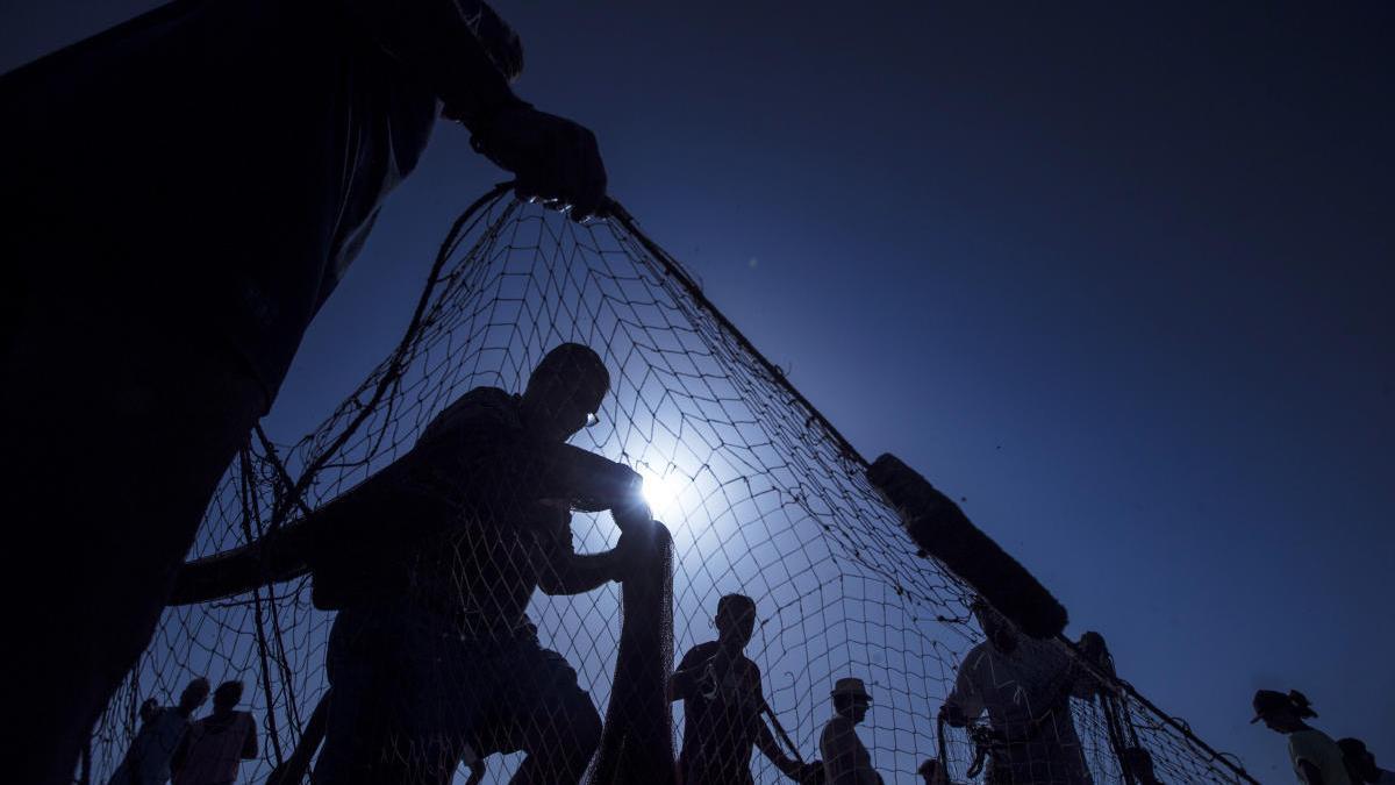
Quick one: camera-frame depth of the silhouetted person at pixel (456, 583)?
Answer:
Roughly 213 centimeters.
